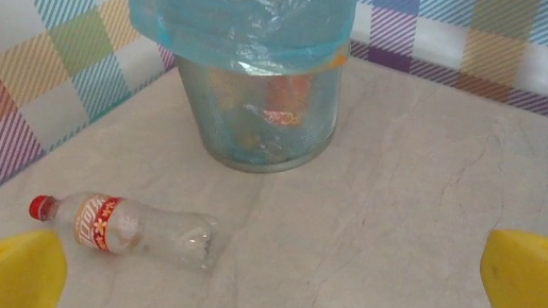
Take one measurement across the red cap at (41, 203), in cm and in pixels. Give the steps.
Real size ~ 3.0 cm
Edge pixels: (36, 219), (45, 195)
Size in the image = sqrt((45 - 36)**2 + (219 - 195)**2) = 26 px
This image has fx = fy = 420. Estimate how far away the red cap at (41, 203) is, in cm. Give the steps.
Depth = focal length * real size / size in the image = 420 * 3.0 / 26 = 48.5 cm
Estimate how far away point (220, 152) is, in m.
0.587
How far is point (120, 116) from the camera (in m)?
0.706
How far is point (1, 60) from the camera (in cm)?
57.5
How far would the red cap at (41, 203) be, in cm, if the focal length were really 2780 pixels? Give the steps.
Depth = focal length * real size / size in the image = 2780 * 3.0 / 26 = 320.8 cm
